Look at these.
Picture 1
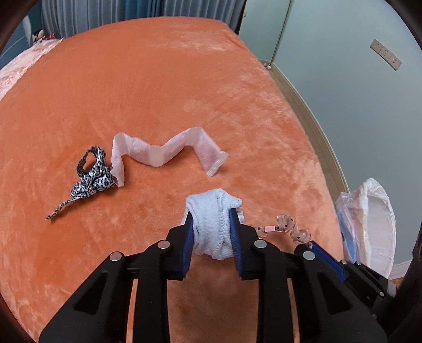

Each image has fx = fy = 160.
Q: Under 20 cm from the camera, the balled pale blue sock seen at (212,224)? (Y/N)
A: Y
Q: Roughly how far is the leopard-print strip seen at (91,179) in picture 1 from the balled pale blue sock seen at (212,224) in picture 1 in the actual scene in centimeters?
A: 14.4
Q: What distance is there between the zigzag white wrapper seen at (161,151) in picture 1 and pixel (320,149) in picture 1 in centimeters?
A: 124.0
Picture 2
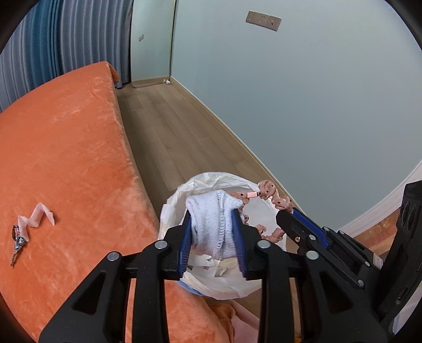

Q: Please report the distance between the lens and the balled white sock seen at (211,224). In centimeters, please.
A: 10.8
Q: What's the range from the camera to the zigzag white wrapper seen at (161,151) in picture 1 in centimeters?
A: 17.8
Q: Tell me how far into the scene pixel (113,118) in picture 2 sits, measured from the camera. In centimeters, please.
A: 47.8
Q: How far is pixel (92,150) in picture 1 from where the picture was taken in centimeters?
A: 16.1
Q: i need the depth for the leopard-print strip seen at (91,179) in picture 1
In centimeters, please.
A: 14.6
